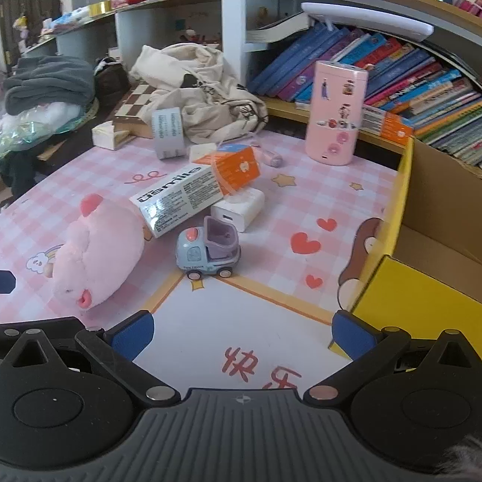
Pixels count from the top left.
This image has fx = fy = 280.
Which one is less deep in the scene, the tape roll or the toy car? The toy car.
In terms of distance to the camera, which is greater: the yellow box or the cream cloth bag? The cream cloth bag.
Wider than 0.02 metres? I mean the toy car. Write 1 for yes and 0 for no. 1
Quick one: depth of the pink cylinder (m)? 0.363 metres.
